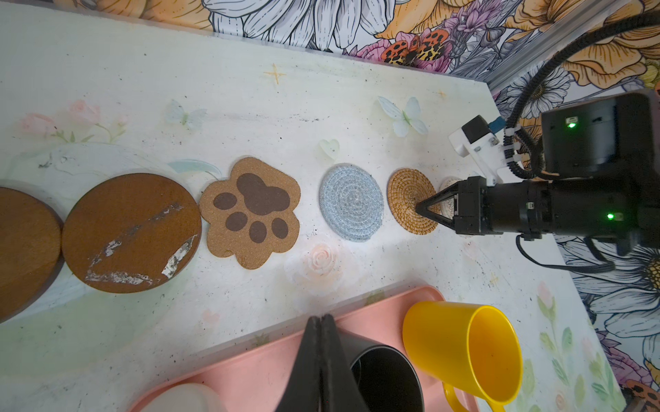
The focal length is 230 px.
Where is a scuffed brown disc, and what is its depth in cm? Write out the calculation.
Pixel: (131, 232)
Edge pixels: (131, 174), (131, 292)
Apparent size = 292 - 174 = 118 px
True size ≈ 10.8 cm
Depth = focal length × true size / apparent size = 230 × 10.8 / 118 = 21.1 cm
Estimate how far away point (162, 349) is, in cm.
21.4
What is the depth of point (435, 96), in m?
0.504
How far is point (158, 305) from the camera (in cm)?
22.3
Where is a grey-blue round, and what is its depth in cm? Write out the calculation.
Pixel: (351, 202)
Edge pixels: (324, 177), (379, 227)
Apparent size = √((379 - 324)² + (227 - 177)²) = 74 px
True size ≈ 10.6 cm
Depth = focal length × true size / apparent size = 230 × 10.6 / 74 = 32.9 cm
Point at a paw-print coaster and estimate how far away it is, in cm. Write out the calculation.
Pixel: (248, 203)
Edge pixels: (204, 191), (297, 237)
Apparent size = √((297 - 204)² + (237 - 191)²) = 104 px
True size ≈ 11.8 cm
Depth = focal length × true size / apparent size = 230 × 11.8 / 104 = 26.1 cm
